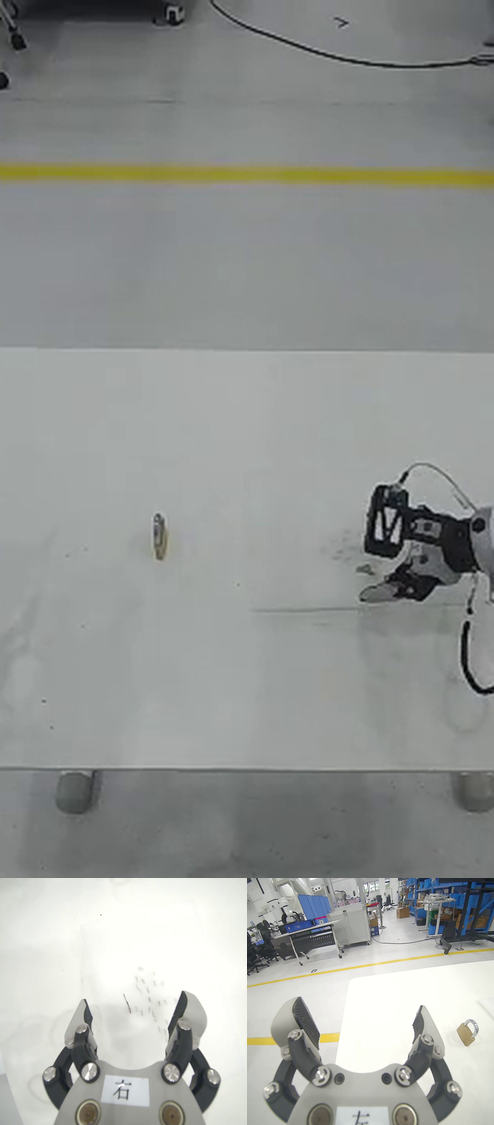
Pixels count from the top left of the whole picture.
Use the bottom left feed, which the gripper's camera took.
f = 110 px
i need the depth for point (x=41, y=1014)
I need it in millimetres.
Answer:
About 170 millimetres.
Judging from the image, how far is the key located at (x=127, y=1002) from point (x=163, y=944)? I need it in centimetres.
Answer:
About 10.8 centimetres.
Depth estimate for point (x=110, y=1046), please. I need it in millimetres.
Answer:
About 165 millimetres.
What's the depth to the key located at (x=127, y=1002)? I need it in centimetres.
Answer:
About 16.6 centimetres.
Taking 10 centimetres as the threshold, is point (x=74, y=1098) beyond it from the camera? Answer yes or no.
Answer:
No.
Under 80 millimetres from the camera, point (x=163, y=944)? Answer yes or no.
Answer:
No.
